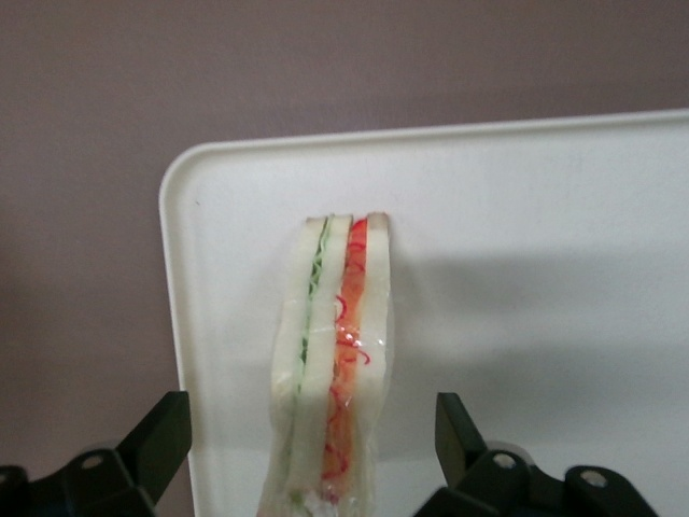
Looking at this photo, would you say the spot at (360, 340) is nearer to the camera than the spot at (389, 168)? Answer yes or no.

Yes.

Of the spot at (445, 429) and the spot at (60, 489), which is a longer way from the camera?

The spot at (445, 429).

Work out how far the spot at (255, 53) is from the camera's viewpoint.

23.5 cm.

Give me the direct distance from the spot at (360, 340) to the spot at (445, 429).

5.8 cm.

